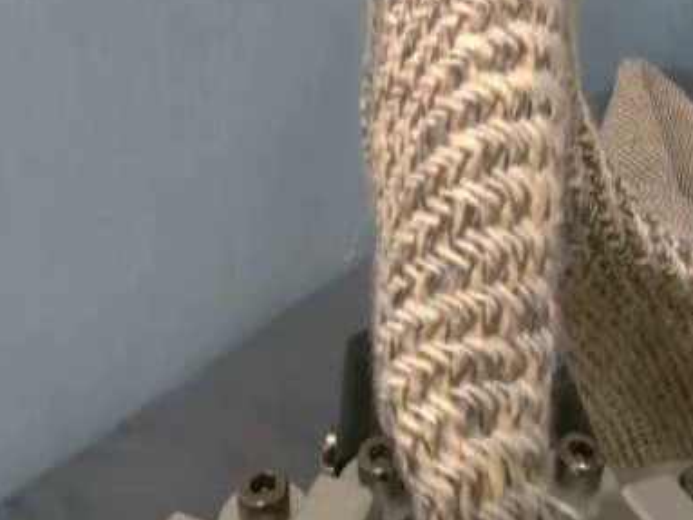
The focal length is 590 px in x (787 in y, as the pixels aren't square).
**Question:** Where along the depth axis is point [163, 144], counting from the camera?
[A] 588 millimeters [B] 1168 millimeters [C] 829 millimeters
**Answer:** [A] 588 millimeters

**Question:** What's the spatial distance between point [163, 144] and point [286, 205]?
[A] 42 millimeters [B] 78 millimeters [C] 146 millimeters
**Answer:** [C] 146 millimeters

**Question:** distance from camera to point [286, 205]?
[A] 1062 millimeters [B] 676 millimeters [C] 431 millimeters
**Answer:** [B] 676 millimeters

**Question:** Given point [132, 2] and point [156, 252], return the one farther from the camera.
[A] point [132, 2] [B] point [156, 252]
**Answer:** [B] point [156, 252]

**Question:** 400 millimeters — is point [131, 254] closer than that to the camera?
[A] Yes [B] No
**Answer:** [B] No

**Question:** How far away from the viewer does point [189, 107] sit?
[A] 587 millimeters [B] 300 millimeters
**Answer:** [A] 587 millimeters

